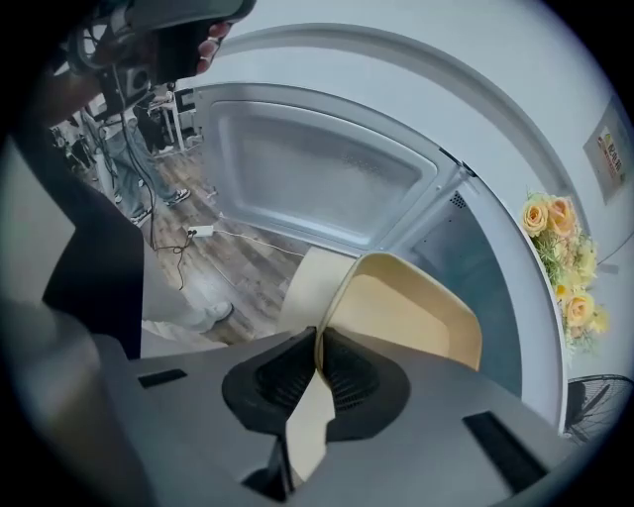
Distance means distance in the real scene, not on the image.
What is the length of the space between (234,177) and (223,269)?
0.998 meters

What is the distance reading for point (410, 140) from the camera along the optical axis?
0.125 meters

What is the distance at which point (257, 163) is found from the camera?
0.641ft

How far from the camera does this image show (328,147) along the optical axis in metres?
0.161

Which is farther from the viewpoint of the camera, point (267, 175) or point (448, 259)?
point (448, 259)

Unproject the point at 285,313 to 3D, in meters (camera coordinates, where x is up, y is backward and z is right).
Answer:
(-0.105, -0.247, -0.058)

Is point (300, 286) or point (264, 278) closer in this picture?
point (300, 286)

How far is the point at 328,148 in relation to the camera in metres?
0.162

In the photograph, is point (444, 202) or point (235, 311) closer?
point (444, 202)

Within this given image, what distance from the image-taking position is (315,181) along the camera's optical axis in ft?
0.692

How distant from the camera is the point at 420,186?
169 millimetres

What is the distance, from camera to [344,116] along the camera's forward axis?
121 millimetres

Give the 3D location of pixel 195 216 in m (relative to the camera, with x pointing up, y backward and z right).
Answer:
(0.347, -1.149, -1.155)

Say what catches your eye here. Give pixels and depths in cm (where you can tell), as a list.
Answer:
- open door [317, 168]: 19.1 cm
- container [416, 306]

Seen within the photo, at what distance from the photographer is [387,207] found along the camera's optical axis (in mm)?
221

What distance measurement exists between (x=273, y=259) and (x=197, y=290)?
613 mm

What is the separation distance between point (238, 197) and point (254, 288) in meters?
0.869

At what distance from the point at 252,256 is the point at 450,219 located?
1.157 m
